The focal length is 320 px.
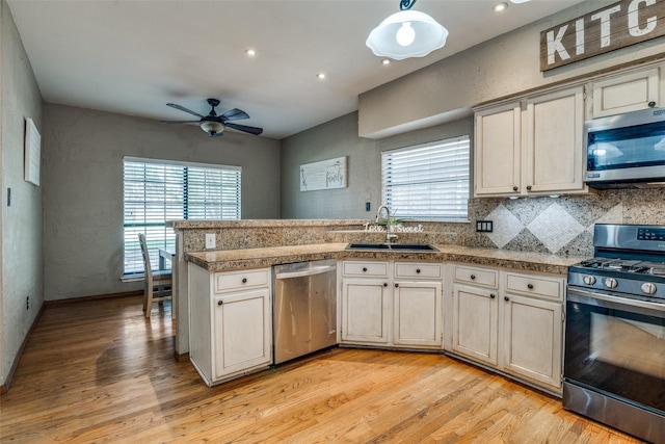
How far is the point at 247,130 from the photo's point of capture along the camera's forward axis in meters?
4.18

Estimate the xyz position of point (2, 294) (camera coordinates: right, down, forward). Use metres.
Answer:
(-2.21, 0.49, 2.18)

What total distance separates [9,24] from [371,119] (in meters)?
3.14

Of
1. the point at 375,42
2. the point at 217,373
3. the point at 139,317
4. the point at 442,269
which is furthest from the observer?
the point at 139,317

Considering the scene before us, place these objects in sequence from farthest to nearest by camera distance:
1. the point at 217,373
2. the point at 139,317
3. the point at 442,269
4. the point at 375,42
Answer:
1. the point at 139,317
2. the point at 442,269
3. the point at 217,373
4. the point at 375,42

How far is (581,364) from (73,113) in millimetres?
6076

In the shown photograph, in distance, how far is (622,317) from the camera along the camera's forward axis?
1799mm

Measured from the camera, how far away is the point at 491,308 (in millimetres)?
2428

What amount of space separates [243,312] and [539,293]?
6.69 ft

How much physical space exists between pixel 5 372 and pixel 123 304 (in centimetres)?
225

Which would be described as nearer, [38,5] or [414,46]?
[414,46]

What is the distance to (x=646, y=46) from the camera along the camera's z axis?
6.37ft

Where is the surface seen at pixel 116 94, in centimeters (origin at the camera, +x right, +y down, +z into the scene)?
(-264, -156, 397)

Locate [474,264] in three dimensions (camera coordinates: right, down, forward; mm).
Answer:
(1102, 331, 2523)

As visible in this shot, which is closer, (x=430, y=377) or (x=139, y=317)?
(x=430, y=377)

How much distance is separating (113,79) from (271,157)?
300 cm

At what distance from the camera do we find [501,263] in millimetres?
2355

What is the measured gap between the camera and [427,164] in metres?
3.66

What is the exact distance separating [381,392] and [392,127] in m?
2.58

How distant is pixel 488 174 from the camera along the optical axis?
272 centimetres

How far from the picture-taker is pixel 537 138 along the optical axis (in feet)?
7.98

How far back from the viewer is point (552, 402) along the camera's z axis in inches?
82.4
